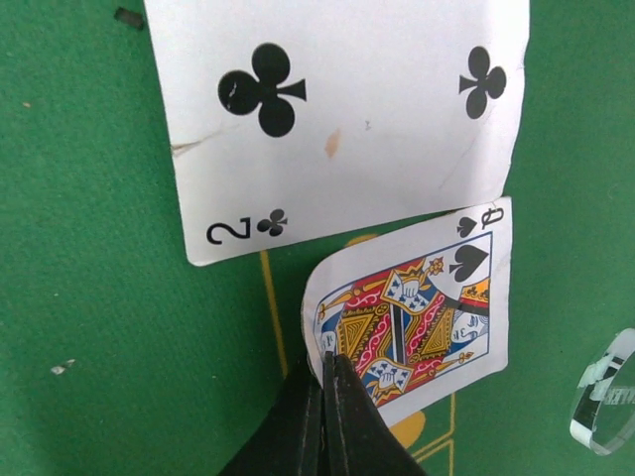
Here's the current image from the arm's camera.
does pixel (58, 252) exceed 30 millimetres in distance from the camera yes
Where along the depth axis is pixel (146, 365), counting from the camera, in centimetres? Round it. 7 centimetres
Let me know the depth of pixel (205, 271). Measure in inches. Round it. 3 inches
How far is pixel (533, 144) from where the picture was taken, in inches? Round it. 4 inches
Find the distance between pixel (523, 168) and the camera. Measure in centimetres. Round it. 11 centimetres
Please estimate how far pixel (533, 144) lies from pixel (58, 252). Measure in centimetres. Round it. 12 centimetres
